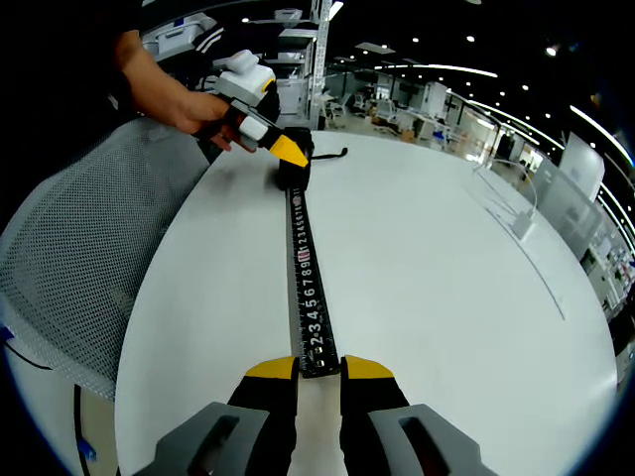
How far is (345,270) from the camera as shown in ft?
0.640

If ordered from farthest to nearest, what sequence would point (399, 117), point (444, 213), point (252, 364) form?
point (399, 117) > point (444, 213) > point (252, 364)

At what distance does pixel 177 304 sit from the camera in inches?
5.81

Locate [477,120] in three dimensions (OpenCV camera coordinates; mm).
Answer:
(3628, -3058, 3055)

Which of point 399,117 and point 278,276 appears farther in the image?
point 399,117

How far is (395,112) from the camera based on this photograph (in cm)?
359.0

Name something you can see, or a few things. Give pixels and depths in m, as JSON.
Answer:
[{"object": "case", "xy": [295, 167], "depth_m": 0.265}, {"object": "blade", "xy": [306, 288], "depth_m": 0.165}]

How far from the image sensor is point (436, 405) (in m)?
0.108

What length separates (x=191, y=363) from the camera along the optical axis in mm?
117

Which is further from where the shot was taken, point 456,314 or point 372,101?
point 372,101

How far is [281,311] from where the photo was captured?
159 mm

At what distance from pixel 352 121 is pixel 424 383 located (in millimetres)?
4621

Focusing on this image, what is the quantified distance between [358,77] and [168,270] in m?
5.846

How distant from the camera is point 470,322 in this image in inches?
6.31

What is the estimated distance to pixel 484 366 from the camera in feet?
0.416

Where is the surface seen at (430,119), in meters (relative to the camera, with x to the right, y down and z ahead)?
(2.370, -2.879, 3.383)

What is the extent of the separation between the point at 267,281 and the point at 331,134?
55.6 centimetres

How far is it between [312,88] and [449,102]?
5019mm
